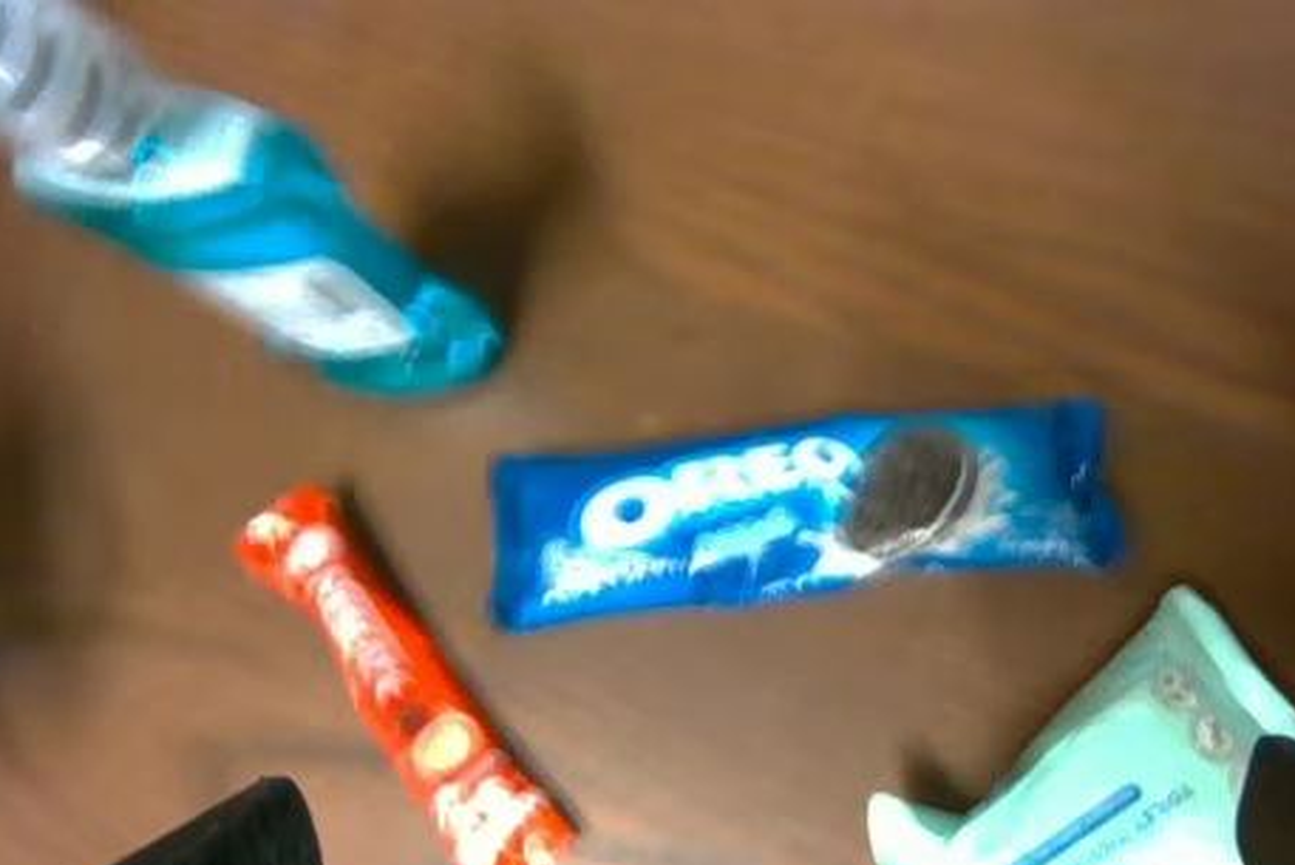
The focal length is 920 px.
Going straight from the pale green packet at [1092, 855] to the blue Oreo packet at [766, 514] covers 14 cm.
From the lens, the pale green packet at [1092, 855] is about 25 cm away.
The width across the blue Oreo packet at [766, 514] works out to 5 cm.
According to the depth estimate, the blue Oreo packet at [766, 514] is 29 cm from the camera.
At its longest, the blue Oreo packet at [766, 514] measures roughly 19 cm.
